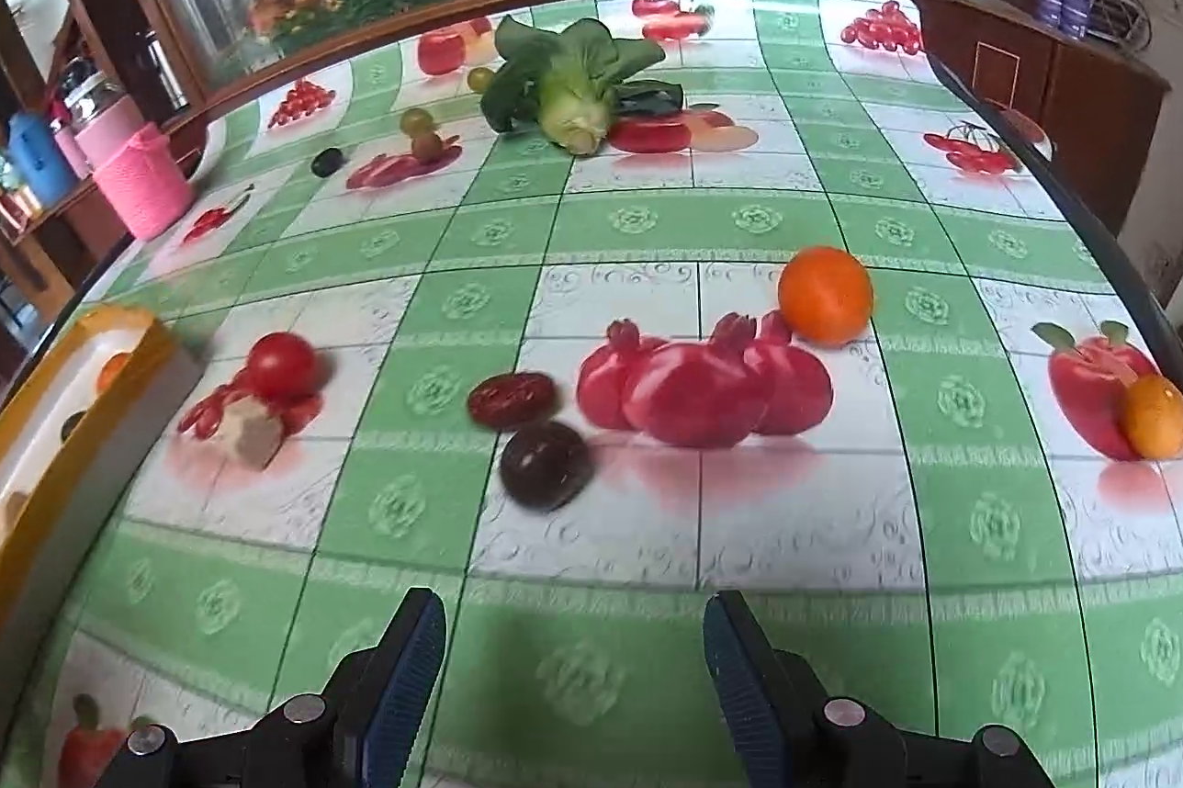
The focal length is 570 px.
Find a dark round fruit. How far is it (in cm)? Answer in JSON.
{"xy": [544, 460], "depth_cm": 15.7}
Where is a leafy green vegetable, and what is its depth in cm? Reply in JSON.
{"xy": [564, 79], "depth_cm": 27.8}
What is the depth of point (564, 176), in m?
0.28
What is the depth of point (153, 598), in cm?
17.9
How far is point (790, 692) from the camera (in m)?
0.08
